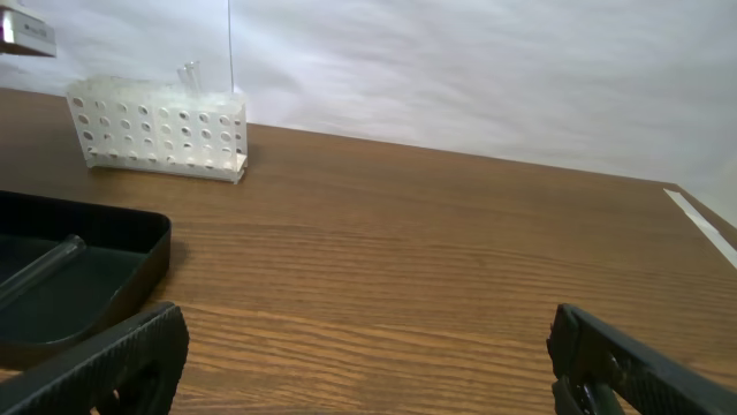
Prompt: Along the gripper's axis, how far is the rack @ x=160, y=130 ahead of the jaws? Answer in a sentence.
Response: The approach-axis offset between the TCP and the rack @ x=160, y=130 is 32 centimetres.

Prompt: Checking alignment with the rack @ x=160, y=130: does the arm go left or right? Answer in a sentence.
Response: With the gripper as reference, the rack @ x=160, y=130 sits to the left.

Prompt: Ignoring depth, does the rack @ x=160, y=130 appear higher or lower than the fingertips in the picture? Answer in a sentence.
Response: The rack @ x=160, y=130 is higher in the picture.

